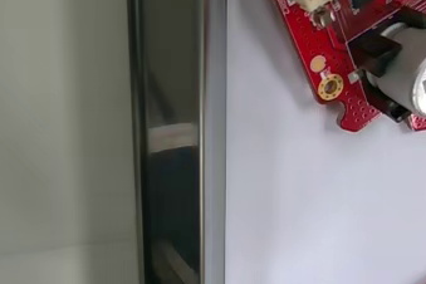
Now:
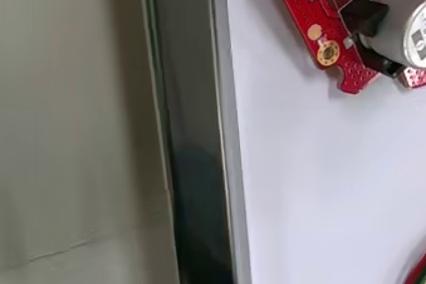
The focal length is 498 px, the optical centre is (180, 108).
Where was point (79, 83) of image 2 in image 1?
out of view
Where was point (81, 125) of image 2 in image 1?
out of view
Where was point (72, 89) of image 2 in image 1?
out of view
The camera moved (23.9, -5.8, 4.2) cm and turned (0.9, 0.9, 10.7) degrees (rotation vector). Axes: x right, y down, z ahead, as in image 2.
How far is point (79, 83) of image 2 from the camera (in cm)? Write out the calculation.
Same point in image 1: out of view, so can't triangulate
Estimated depth ≈ 11.3 cm
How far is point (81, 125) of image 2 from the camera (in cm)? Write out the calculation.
Same point in image 1: out of view, so can't triangulate
Estimated depth ≈ 11.5 cm
